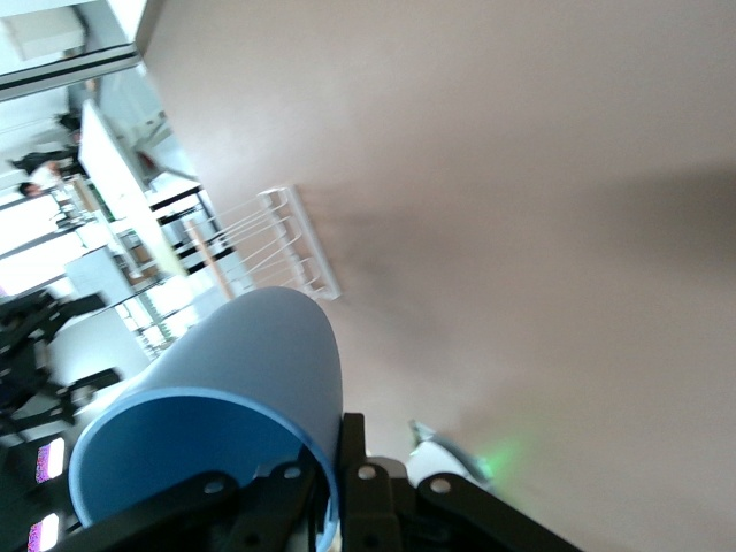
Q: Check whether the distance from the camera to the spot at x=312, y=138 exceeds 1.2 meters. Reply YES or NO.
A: NO
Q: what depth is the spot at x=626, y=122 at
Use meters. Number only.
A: 0.319
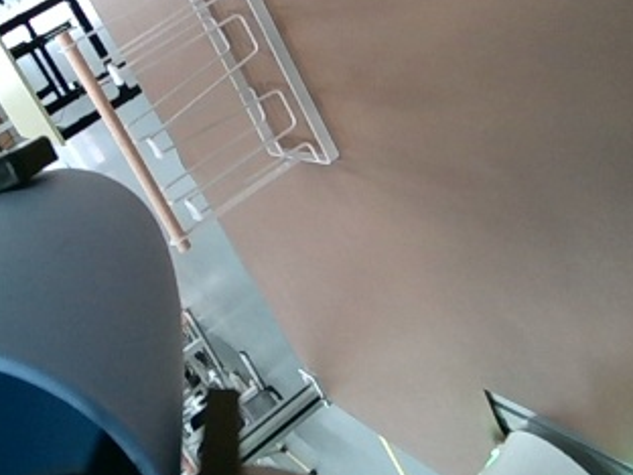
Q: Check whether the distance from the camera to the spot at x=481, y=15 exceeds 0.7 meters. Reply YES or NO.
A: NO
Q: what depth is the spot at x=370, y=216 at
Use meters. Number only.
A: 0.832
